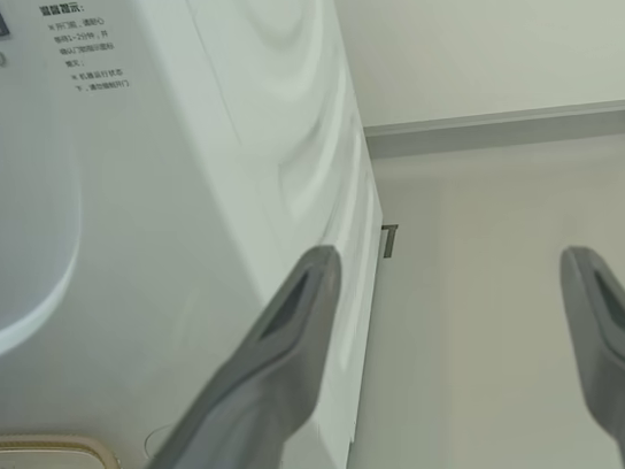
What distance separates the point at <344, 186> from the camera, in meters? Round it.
Looks like 0.63 m.
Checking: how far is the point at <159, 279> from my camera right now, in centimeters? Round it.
Estimated at 38 cm.
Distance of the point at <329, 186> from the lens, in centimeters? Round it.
I'd estimate 56 cm.
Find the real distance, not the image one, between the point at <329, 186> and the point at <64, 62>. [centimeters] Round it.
It comes to 29 cm.
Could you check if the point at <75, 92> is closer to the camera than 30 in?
Yes.
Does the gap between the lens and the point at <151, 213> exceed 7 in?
Yes.
